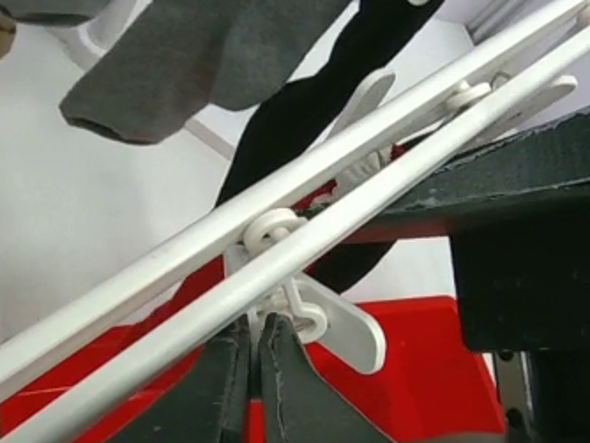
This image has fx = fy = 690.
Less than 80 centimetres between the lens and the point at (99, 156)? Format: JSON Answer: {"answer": true}
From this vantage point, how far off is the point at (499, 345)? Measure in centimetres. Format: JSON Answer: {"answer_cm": 20.3}
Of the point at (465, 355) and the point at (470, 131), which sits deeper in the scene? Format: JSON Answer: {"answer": "point at (465, 355)"}
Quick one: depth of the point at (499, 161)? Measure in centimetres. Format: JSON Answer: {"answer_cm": 16.9}
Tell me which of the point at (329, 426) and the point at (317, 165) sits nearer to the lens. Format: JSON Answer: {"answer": "point at (329, 426)"}
